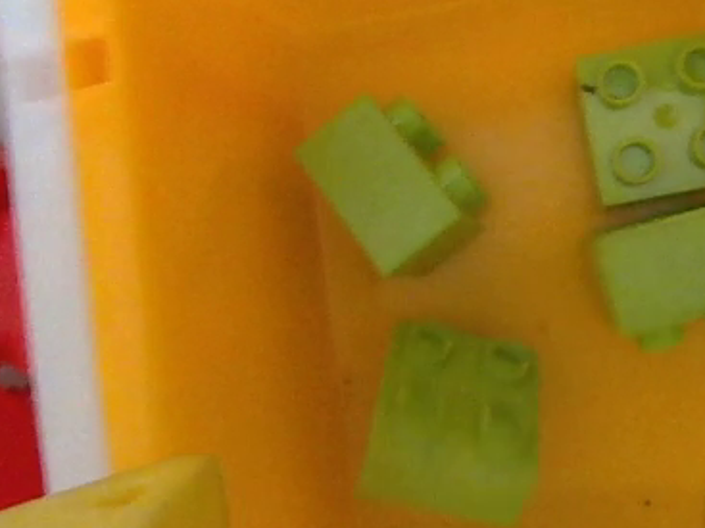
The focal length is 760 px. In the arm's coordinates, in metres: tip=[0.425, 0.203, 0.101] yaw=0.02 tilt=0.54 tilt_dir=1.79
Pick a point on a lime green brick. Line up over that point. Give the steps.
Lime green brick: at (454, 423)
Going straight down, the gripper lands at: (496, 407)
Offset right in the image ≈ -0.008 m
Offset up in the image ≈ -0.003 m
Image right, in the arm's axes = (cos(yaw), sin(yaw)) = (cos(0.02), sin(0.02)) = (1.000, 0.020)
Image up, in the arm's axes = (-sin(yaw), cos(yaw)) = (-0.020, 1.000)
Move = offset right × image right + offset up × image up = -0.008 × (1.000, 0.020) + (-0.003) × (-0.020, 1.000) = (-0.008, -0.003) m
Target = tip + move = (0.425, 0.203) + (-0.008, -0.003) = (0.417, 0.200) m
Length of the move = √((-0.008)² + (-0.003)²) = 0.009 m
Lined up before moving (within 0.02 m)? 0.009 < 0.02, so yes
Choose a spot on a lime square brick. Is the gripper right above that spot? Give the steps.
Lime square brick: at (408, 206)
Going straight down, the gripper lands at: (496, 407)
Offset right in the image ≈ -0.016 m
Offset up in the image ≈ 0.039 m
Image right, in the arm's axes = (cos(yaw), sin(yaw)) = (cos(0.02), sin(0.02)) = (1.000, 0.020)
Image up, in the arm's axes = (-sin(yaw), cos(yaw)) = (-0.020, 1.000)
Move = offset right × image right + offset up × image up = -0.016 × (1.000, 0.020) + 0.039 × (-0.020, 1.000) = (-0.017, 0.039) m
Target = tip + move = (0.425, 0.203) + (-0.017, 0.039) = (0.408, 0.242) m
Length of the move = √((-0.017)² + 0.039²) = 0.043 m
Lined up (within 0.02 m)? 0.043 ≥ 0.02, so no
